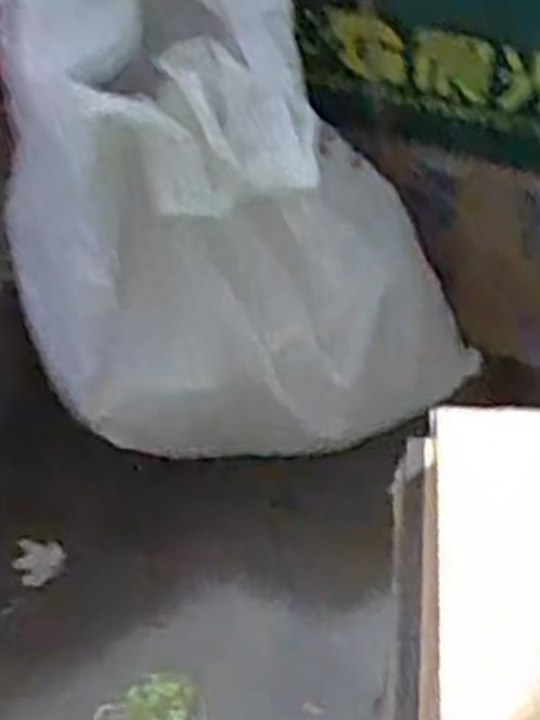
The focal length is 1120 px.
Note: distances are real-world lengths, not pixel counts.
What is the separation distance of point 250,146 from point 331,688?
1.284 feet

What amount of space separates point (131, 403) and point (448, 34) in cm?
29.6

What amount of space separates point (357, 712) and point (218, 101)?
1.373ft

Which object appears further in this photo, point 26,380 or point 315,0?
point 26,380

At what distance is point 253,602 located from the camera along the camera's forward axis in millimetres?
819

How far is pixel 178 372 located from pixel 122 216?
0.498 ft

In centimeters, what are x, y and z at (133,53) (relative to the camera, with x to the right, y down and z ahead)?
(-6.2, -14.1, 54.8)

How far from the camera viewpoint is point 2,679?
2.561ft

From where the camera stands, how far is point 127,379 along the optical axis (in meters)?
0.707

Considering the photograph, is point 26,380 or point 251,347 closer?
point 251,347

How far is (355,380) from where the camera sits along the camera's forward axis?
766 millimetres

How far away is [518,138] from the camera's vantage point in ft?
2.349

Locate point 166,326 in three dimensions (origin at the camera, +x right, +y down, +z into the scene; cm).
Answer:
(-5.9, -1.8, 65.9)

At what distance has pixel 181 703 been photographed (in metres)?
0.764

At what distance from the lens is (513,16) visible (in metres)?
0.632

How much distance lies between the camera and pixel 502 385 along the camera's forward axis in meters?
0.899

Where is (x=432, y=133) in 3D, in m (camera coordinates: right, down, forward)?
(0.105, -0.145, 0.732)

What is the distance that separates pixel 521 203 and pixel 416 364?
5.67 inches

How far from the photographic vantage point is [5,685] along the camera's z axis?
30.66 inches

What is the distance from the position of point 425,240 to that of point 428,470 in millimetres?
285
